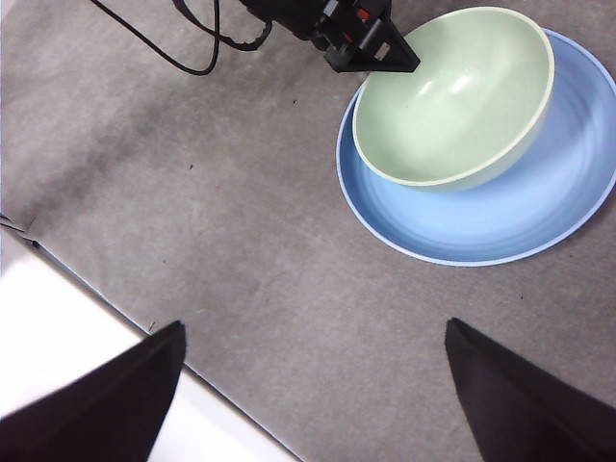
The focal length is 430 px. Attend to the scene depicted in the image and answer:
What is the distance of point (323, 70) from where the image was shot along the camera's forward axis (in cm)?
41.6

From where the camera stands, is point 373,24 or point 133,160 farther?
point 133,160

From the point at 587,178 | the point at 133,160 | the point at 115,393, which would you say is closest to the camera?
the point at 115,393

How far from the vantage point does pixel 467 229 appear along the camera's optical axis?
323 millimetres

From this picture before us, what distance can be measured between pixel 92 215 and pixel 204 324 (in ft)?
0.625

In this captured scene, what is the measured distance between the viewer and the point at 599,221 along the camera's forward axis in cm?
29.6

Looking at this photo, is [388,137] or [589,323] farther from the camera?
[388,137]

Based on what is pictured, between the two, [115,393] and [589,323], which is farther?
[589,323]

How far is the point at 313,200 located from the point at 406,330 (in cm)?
13.4

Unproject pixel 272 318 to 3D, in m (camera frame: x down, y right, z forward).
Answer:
(0.072, -0.035, 0.354)

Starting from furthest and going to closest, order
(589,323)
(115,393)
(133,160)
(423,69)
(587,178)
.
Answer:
(133,160) → (423,69) → (587,178) → (589,323) → (115,393)

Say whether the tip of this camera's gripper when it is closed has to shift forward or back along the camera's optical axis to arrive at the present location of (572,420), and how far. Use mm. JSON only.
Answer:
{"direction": "back", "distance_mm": 50}

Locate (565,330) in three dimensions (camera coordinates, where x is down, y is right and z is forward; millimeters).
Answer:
(65, 162, 283)

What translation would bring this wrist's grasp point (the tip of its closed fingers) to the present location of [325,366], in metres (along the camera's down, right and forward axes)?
(0.073, 0.007, 0.204)

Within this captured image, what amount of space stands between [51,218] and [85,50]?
0.233 m

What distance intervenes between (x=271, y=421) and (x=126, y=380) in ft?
0.861

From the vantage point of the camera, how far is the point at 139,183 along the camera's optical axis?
45.2 centimetres

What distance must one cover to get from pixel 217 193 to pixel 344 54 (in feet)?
0.585

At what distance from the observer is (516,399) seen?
8.7 cm

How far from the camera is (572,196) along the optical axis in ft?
0.990

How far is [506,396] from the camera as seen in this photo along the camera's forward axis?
9.0cm

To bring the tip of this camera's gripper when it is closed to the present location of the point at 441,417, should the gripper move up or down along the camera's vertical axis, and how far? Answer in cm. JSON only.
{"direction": "down", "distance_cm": 9.6}

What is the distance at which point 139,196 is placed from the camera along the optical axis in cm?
44.6

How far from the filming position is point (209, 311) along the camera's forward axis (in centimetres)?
37.6

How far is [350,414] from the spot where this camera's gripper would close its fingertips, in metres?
0.215

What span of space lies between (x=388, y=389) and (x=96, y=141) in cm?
41.2

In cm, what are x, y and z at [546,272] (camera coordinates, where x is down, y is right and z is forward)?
(2.9, 15.7, 29.7)
